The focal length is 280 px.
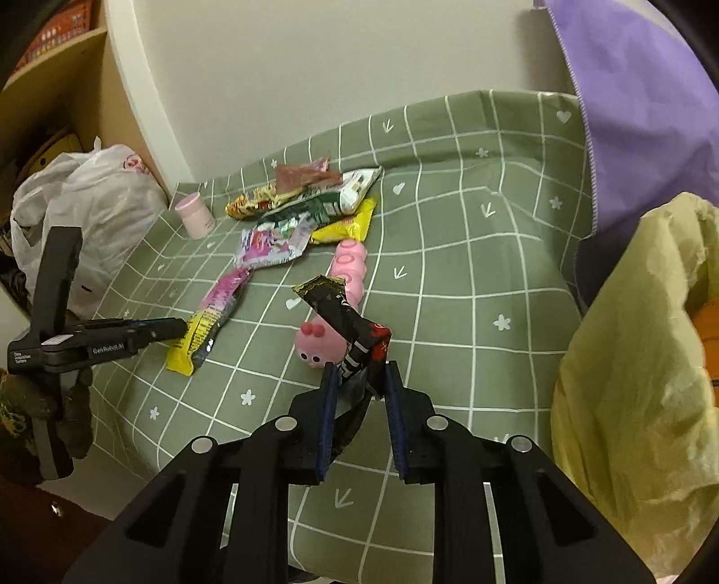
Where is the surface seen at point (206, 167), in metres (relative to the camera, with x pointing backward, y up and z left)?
(-0.416, 0.251, 0.286)

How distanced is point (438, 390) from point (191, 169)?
55.9cm

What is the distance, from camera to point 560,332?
0.172 m

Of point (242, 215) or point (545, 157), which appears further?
point (242, 215)

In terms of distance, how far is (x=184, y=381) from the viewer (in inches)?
8.61

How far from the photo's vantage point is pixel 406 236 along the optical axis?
27.3 centimetres

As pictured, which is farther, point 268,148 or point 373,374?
point 268,148

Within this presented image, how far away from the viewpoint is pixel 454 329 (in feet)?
0.687

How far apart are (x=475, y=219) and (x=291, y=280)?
19.0cm

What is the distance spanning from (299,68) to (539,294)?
0.372 m

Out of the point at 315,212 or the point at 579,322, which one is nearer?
the point at 579,322

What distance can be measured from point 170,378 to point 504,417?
29.4 cm

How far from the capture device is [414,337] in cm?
21.3

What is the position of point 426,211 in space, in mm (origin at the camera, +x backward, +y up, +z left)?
(-256, 88, -65)

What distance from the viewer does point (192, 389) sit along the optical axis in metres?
0.211

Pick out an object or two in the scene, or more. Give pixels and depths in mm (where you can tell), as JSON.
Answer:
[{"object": "white plastic bag", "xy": [89, 202]}, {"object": "yellow plastic bag", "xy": [629, 360]}, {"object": "black snack wrapper", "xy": [345, 315], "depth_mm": 142}, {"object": "pink caterpillar toy", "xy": [345, 274], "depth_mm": 236}, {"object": "purple cloth", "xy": [629, 112]}]

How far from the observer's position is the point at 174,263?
370 millimetres

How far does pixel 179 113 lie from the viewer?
1.074ft
